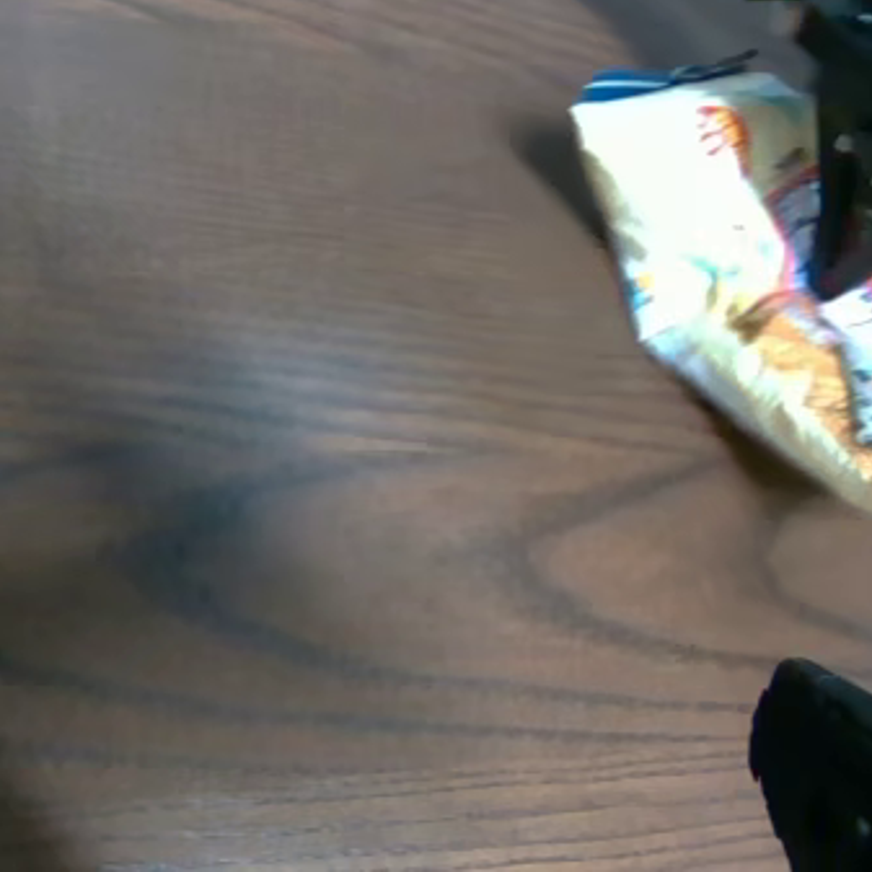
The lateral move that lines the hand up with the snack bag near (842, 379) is 17.2cm right.
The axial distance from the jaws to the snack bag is 19.6cm.
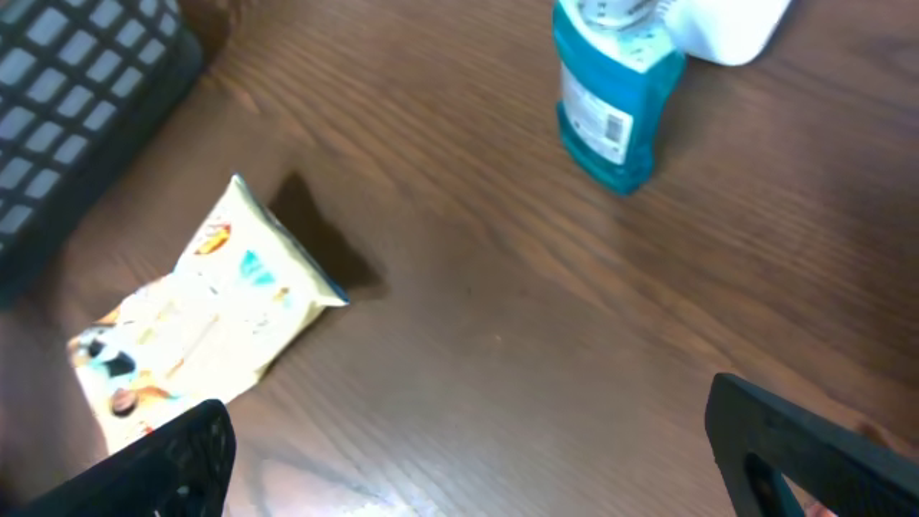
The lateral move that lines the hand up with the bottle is 7.2cm right.
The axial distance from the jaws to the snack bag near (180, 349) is 19.3cm.
